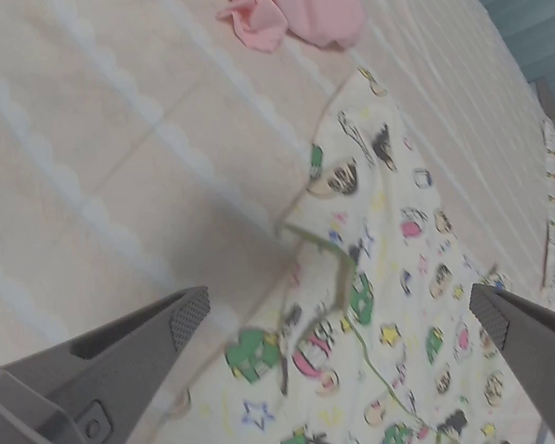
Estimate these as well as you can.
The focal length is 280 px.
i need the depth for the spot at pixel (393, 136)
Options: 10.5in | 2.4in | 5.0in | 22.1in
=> 10.5in
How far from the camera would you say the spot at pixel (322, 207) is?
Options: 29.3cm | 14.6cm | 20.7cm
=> 20.7cm
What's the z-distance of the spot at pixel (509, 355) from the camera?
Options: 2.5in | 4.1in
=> 2.5in
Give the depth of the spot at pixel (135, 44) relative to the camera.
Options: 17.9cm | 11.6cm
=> 17.9cm
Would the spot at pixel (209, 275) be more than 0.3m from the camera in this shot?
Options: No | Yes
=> No
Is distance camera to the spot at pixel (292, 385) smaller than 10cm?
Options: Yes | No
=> No
